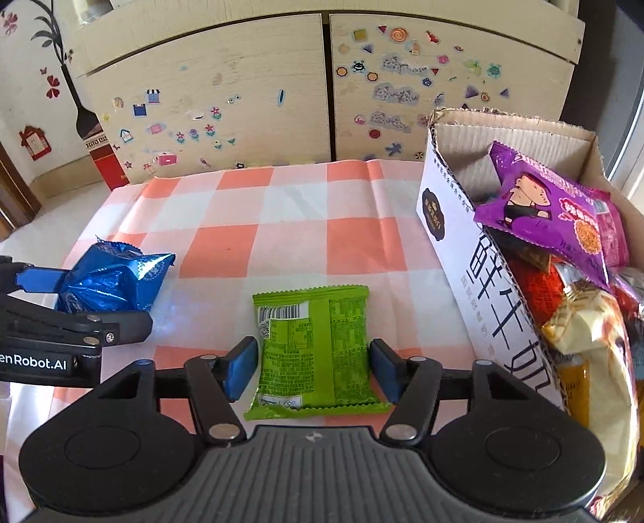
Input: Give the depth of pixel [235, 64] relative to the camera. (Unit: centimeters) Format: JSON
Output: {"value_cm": 21.5}
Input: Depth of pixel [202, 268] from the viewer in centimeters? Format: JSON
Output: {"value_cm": 21.1}
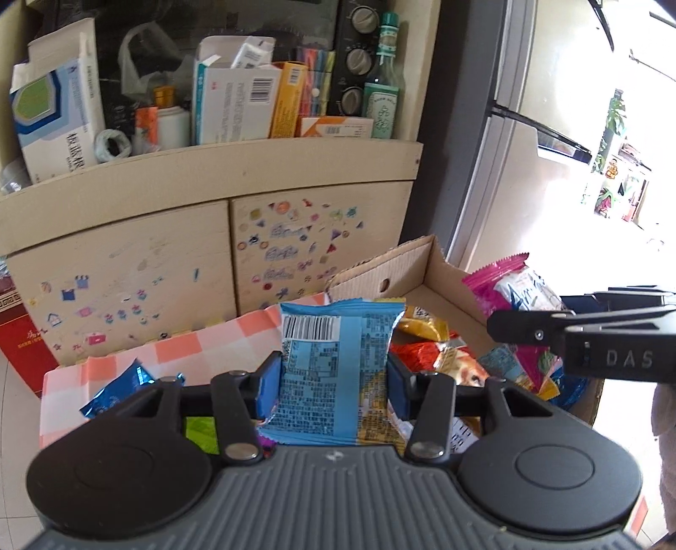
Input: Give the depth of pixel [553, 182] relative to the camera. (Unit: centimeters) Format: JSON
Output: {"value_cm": 47.4}
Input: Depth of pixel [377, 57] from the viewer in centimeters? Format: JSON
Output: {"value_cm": 34.6}
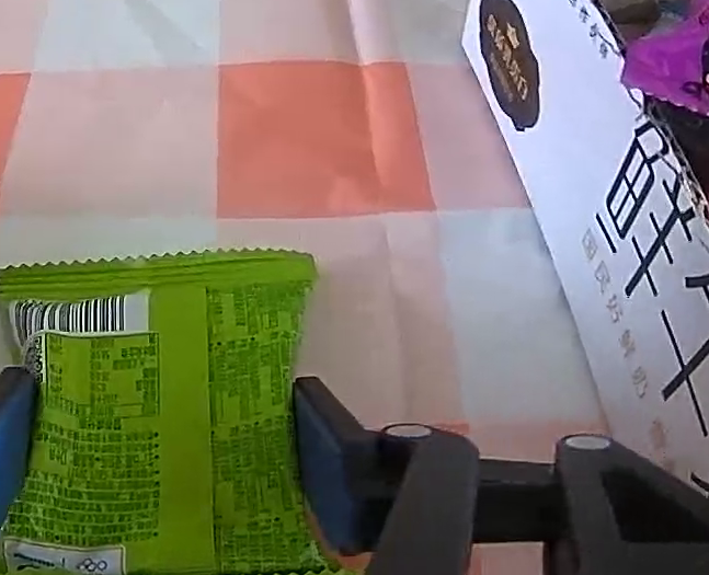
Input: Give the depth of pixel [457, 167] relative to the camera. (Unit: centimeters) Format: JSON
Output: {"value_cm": 21.2}
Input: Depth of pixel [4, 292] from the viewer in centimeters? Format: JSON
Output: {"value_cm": 15.6}
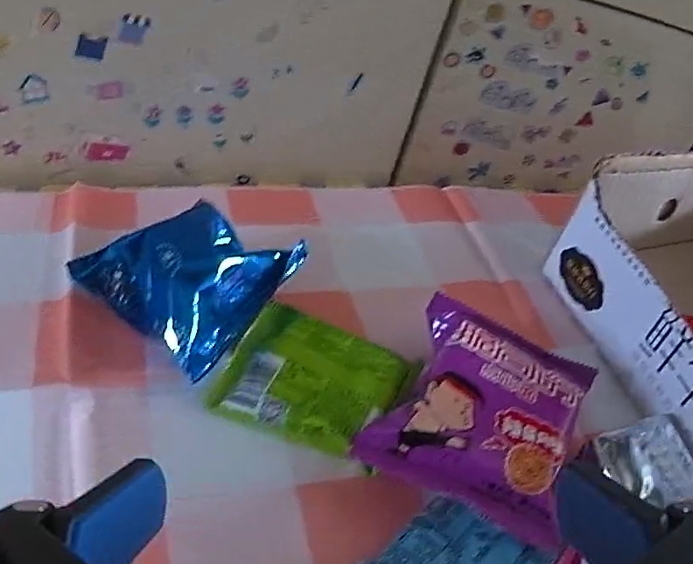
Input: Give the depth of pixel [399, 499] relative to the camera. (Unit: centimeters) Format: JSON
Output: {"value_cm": 26.6}
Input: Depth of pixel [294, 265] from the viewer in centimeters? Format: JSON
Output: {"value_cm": 31.7}
